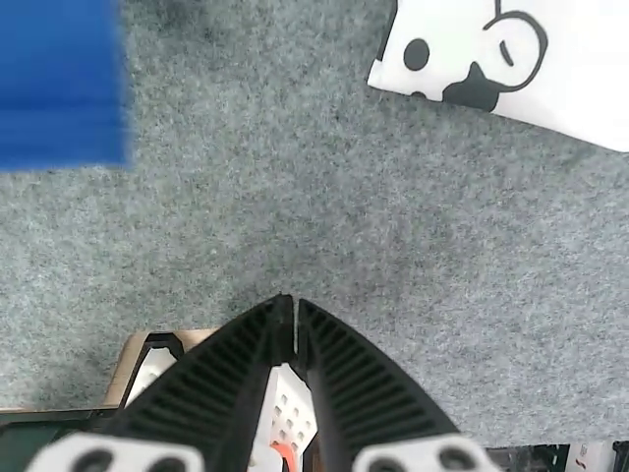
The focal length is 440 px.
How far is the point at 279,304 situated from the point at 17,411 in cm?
23.4

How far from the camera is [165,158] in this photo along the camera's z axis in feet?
0.653

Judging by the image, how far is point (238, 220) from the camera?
0.211 metres

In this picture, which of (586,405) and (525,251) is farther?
(586,405)

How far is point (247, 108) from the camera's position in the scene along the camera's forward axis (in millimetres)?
190

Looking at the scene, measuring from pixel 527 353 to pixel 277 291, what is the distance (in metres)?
0.140

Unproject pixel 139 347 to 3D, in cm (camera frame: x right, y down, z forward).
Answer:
(-10.1, 6.1, 24.3)

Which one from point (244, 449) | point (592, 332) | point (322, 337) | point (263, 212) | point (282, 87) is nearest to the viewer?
point (244, 449)

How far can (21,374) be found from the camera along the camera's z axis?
250mm

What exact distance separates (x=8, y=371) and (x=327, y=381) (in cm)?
23.8

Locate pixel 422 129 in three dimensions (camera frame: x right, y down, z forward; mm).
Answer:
(43, -47, 193)

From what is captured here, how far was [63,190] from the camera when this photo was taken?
0.206m

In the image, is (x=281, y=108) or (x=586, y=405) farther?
(x=586, y=405)

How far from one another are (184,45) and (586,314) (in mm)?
232

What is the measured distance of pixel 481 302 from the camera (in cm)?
22.9

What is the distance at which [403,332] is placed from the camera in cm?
23.6

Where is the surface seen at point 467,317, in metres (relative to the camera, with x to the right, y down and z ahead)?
(0.075, 0.042, 0.232)

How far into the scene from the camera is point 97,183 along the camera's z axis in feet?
0.670

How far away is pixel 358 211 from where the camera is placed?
20.9 centimetres

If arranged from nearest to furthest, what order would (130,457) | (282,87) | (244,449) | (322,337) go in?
1. (130,457)
2. (244,449)
3. (322,337)
4. (282,87)

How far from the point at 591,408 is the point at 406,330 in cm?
12.3

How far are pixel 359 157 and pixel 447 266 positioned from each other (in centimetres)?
7.2

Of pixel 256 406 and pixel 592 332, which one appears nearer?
pixel 256 406
